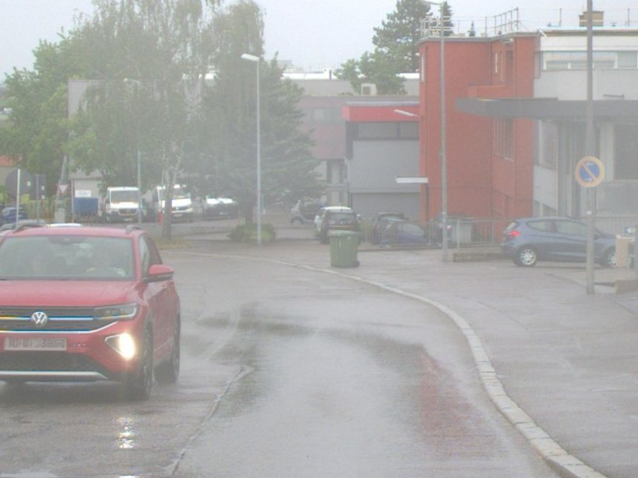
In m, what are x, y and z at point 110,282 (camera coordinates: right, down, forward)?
(-1.88, 0.39, 23.21)

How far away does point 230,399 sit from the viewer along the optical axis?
22.8m

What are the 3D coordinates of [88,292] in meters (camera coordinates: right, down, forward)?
(-2.06, 0.48, 23.09)

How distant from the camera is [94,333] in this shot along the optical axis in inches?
893

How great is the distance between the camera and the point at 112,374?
2288cm

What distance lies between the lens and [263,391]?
75.2 ft

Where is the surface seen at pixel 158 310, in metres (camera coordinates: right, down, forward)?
(-1.44, 0.64, 23.08)

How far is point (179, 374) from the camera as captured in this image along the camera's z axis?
2361 cm

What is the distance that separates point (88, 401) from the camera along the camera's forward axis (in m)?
22.7

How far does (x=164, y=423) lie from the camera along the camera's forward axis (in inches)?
777

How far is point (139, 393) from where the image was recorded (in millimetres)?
22857

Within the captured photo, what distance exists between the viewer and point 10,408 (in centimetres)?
2122
